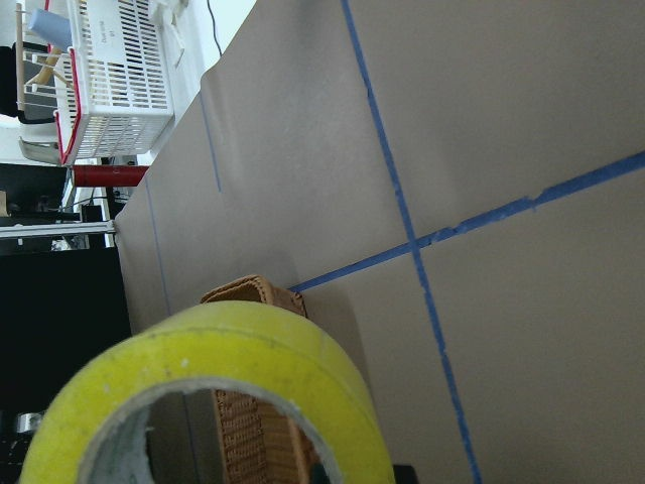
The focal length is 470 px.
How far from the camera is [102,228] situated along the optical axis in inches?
56.53

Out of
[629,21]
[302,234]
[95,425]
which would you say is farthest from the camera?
[302,234]

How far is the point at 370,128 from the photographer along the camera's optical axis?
0.49 metres

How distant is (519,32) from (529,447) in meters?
0.32

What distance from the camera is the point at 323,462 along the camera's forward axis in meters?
0.12

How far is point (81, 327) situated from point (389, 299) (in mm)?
1205

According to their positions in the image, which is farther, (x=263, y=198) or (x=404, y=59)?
(x=263, y=198)

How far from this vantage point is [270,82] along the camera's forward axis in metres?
0.65

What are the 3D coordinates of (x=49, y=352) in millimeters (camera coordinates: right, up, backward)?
(-778, -318, -1321)

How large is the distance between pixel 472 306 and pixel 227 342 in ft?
1.08

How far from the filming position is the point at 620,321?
0.31 meters

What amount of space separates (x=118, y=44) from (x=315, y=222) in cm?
91.4

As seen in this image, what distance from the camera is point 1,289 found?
1.29 m

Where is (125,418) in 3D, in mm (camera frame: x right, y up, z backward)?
(-50, -45, -117)

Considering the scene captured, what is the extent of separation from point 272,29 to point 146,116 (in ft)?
2.27

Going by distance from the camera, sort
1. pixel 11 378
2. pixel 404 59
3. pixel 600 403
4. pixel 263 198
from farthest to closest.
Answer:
pixel 11 378 > pixel 263 198 > pixel 404 59 > pixel 600 403

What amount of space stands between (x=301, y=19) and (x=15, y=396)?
4.126ft

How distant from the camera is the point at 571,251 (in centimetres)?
33.3

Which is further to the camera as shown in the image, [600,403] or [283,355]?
[600,403]

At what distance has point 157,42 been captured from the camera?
1.24 meters

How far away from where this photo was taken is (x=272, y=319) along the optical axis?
0.13m

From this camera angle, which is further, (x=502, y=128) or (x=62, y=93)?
(x=62, y=93)

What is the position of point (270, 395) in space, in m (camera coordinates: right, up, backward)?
(-0.013, -0.038, -0.114)
